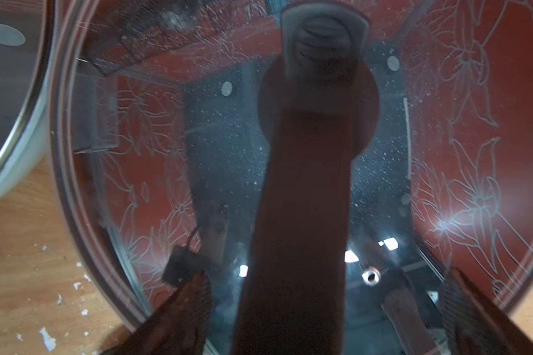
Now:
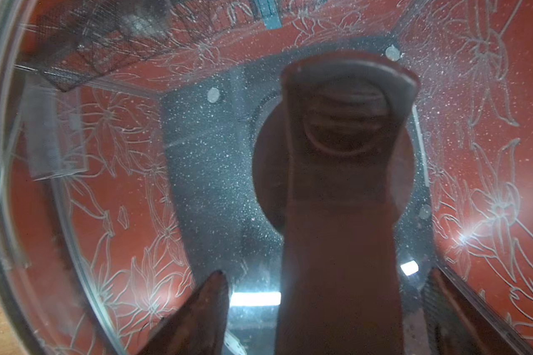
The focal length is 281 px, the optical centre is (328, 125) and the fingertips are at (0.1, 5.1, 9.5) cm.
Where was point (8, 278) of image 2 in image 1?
[71, 209]
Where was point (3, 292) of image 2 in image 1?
[69, 218]
